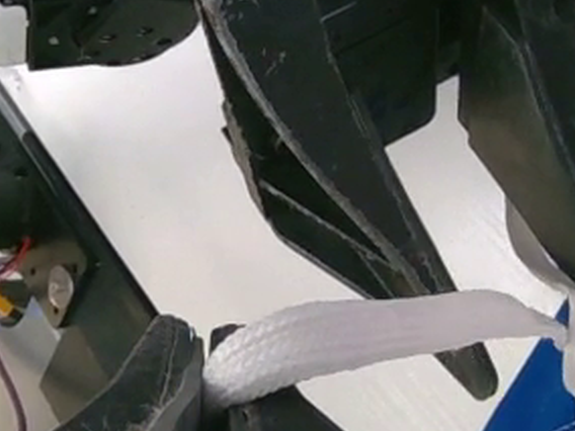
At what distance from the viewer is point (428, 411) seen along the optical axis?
1.311 ft

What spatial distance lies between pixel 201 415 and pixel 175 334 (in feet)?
0.08

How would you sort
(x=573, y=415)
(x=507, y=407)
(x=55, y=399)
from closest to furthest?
1. (x=573, y=415)
2. (x=507, y=407)
3. (x=55, y=399)

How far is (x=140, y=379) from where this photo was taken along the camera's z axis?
111mm

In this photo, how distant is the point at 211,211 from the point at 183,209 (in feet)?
0.09

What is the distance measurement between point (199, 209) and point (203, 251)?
0.03 metres

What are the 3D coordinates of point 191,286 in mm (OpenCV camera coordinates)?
(-58, 42, 515)

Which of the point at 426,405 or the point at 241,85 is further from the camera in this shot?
the point at 426,405

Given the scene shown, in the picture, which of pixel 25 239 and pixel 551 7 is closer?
pixel 551 7

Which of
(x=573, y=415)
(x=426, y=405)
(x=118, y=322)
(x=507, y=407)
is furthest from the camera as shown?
(x=118, y=322)

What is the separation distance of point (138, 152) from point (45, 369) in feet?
0.63

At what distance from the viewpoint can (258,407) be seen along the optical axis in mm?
102

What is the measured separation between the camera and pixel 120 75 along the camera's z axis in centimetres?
56.5

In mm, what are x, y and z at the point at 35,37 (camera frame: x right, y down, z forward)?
(-89, -62, 301)

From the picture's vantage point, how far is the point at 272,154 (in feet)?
0.75

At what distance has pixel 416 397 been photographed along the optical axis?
0.40 meters

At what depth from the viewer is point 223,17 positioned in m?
0.18

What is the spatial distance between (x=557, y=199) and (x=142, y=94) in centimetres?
37.4

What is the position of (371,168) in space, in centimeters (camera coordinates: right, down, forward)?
(1.8, -1.0, 19.9)

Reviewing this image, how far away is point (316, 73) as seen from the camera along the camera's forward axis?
188mm

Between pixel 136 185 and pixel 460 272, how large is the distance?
24.2 cm

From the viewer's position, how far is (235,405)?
110 mm

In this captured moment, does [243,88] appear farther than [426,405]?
No
